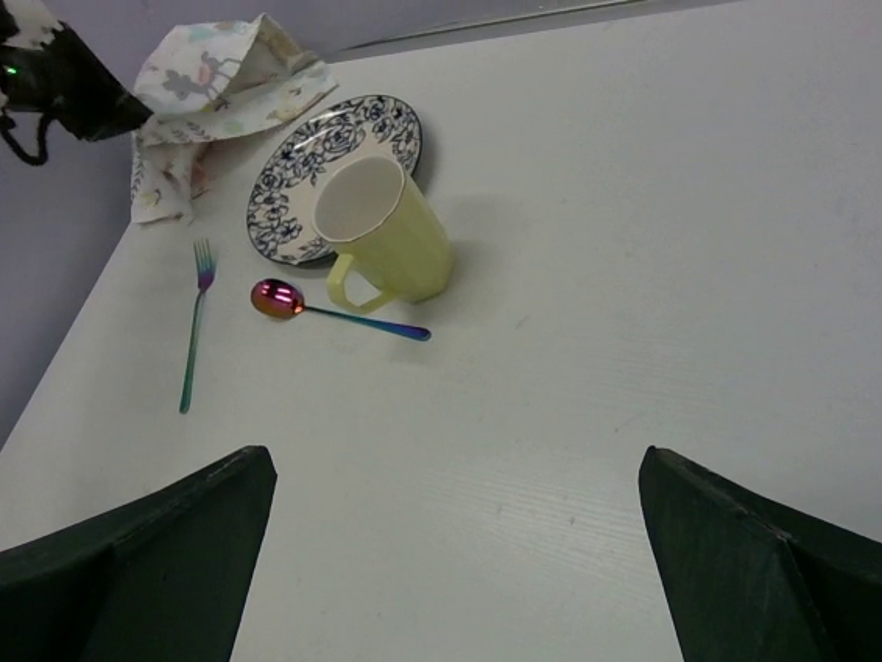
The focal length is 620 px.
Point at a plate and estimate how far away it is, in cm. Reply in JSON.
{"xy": [281, 195], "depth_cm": 68.0}
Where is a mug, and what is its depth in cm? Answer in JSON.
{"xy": [381, 234], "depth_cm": 44.4}
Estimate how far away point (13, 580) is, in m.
0.067
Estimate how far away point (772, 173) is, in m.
0.443
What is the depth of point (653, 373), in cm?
41.8
